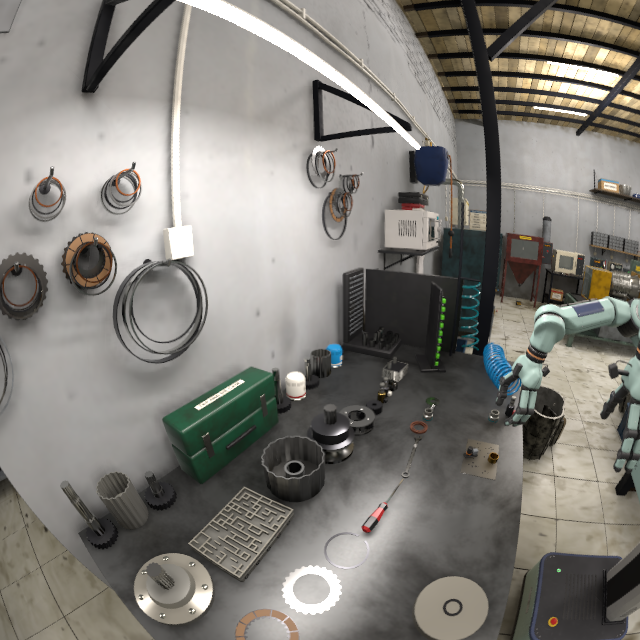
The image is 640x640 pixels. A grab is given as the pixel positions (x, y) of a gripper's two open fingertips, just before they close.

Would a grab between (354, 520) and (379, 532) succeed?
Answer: No

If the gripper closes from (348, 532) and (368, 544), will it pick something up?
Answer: No

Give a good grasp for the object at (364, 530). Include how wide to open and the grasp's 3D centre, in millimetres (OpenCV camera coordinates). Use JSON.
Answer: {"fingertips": [[369, 508], [389, 518]], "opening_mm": 58, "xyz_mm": [143, 466, 602]}

